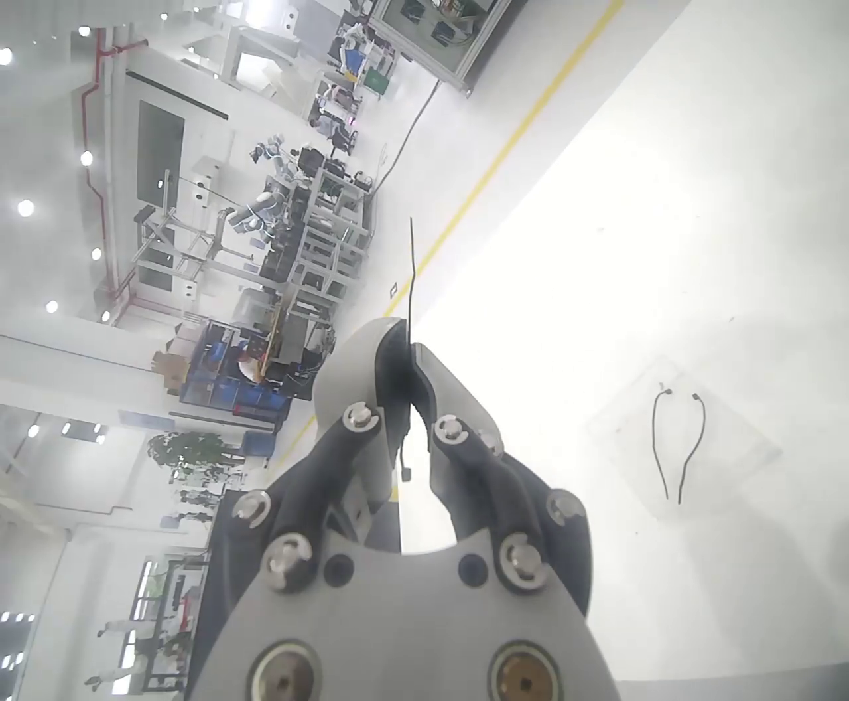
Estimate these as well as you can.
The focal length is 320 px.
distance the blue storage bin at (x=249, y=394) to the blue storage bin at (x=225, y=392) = 33.2 centimetres
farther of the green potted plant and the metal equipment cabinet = The green potted plant
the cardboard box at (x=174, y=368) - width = 48.3 centimetres
